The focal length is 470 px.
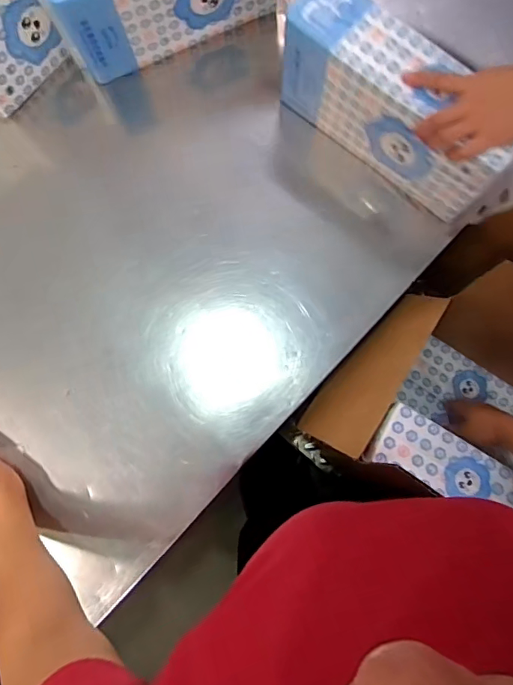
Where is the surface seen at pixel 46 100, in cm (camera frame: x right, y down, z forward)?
(-34.1, -39.3, 74.6)

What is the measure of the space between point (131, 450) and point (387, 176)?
0.537 meters

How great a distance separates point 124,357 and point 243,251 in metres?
0.231

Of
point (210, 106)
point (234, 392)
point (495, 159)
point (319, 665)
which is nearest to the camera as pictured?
point (319, 665)

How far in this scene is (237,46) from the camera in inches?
29.80

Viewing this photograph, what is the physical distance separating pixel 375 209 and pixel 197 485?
51.7 centimetres

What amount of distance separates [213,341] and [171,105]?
1.563 feet

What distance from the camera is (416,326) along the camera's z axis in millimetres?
672

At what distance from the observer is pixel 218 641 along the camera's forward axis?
29.2cm

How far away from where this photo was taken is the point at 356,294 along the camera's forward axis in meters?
0.675

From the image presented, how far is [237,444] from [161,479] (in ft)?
0.367

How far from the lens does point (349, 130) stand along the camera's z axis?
65.5 cm

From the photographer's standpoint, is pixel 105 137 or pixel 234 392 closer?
pixel 234 392

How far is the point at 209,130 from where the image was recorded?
87.5 cm

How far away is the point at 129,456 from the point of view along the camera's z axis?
2.154ft

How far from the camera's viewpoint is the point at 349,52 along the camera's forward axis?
0.544 meters

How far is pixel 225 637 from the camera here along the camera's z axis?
0.966 feet

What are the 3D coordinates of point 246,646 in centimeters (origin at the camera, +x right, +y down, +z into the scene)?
(-0.6, 17.6, 28.7)

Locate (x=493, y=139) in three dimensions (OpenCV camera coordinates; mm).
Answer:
(265, -227, 510)

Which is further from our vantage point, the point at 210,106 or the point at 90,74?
the point at 210,106

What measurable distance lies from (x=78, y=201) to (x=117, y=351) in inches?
14.59

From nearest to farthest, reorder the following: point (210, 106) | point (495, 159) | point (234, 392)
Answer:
point (495, 159) < point (234, 392) < point (210, 106)
